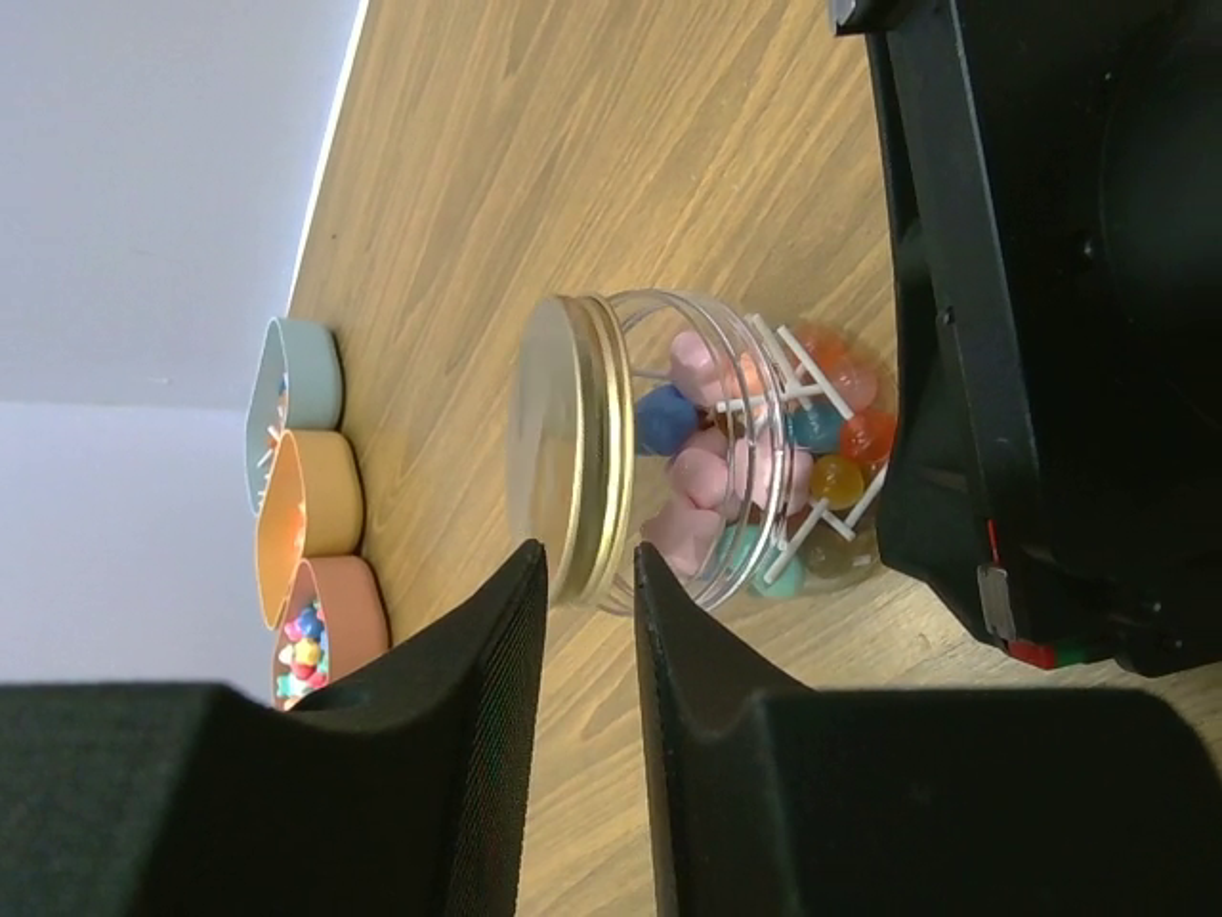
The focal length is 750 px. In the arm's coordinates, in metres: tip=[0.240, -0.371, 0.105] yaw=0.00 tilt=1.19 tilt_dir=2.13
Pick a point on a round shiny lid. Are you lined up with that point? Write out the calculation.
Round shiny lid: pixel (569, 329)
Where the gripper would land if lowered straight down: (792, 545)
Offset right in the picture ≈ 0.008 m (measured parallel to the ground, though from here the point appears left of the landing spot)
Offset up in the picture ≈ 0.044 m
Picture right, in the arm's axes = (cos(yaw), sin(yaw)) = (cos(0.00), sin(0.00)) = (1.000, 0.000)
Picture up, in the arm's axes = (-sin(yaw), cos(yaw)) = (0.000, 1.000)
Move = offset right × picture right + offset up × picture up = 0.008 × (1.000, 0.000) + 0.044 × (0.000, 1.000) = (0.008, 0.044) m
New position = tip + move = (0.240, -0.371) + (0.008, 0.044) = (0.248, -0.327) m
Length of the move = √(0.008² + 0.044²) = 0.045 m
Lined up (within 0.02 m)? 0.045 ≥ 0.02, so no
